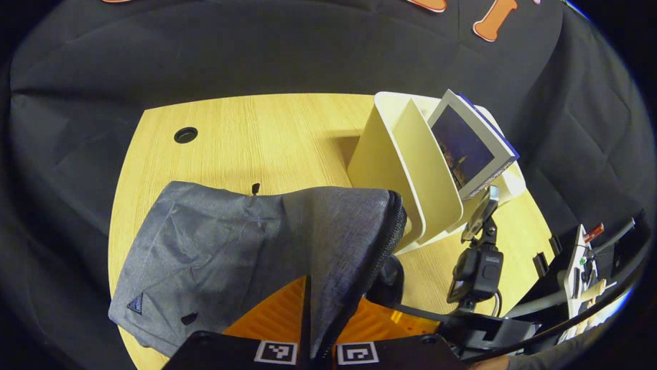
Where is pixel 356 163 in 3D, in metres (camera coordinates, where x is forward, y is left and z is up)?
(0.459, -0.057, 0.049)

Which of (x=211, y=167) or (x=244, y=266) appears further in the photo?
(x=211, y=167)

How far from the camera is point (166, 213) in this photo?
0.307 meters

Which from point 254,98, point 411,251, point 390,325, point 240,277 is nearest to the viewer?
point 390,325

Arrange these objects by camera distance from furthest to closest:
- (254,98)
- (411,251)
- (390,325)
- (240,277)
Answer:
1. (254,98)
2. (411,251)
3. (240,277)
4. (390,325)

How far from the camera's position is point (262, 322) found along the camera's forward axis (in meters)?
0.084

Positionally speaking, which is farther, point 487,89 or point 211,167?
point 487,89

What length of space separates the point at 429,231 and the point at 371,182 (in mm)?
151

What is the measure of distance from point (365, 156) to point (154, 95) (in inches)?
22.74

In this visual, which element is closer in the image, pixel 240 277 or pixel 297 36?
pixel 240 277

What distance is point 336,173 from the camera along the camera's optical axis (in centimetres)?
48.9

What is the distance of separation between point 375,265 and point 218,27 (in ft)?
1.798

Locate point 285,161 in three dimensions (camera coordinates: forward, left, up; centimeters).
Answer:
(48.1, 9.1, 5.7)

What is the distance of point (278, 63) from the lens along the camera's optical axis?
1.627 feet

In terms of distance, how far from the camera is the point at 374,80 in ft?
2.043

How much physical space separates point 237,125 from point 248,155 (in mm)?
119

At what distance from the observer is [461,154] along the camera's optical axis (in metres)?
0.339

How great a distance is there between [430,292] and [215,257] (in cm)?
39.7

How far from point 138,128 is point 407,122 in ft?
2.188

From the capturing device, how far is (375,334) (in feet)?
0.262

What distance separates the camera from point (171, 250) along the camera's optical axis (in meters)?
0.281

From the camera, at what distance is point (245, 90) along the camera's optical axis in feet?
1.832

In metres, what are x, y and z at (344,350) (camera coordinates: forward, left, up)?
(0.064, -0.007, -0.069)
